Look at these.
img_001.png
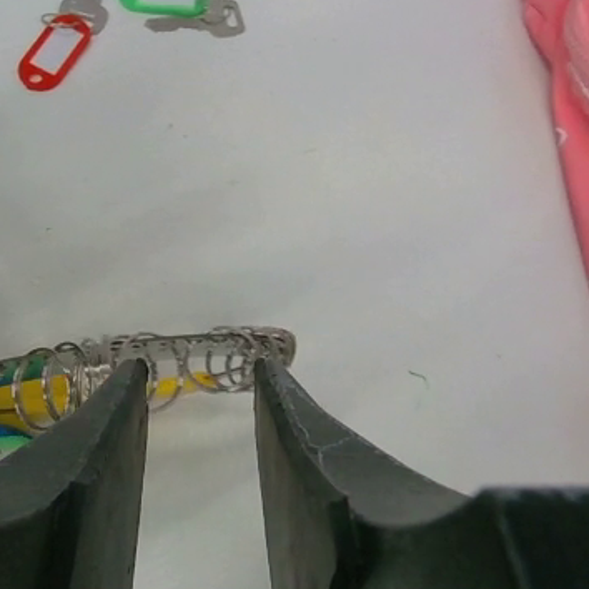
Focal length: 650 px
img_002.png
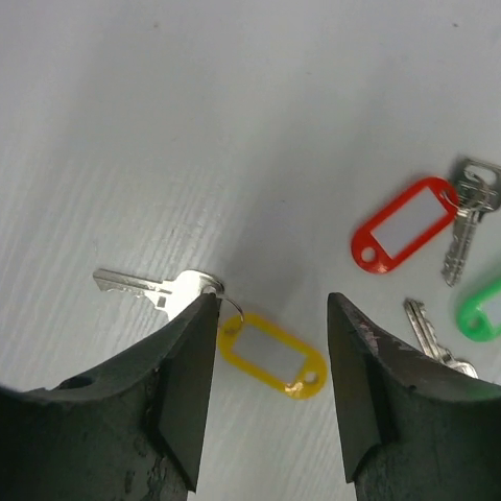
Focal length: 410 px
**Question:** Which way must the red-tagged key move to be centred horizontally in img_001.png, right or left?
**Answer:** Right.

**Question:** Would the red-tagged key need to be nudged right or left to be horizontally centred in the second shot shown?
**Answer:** Left.

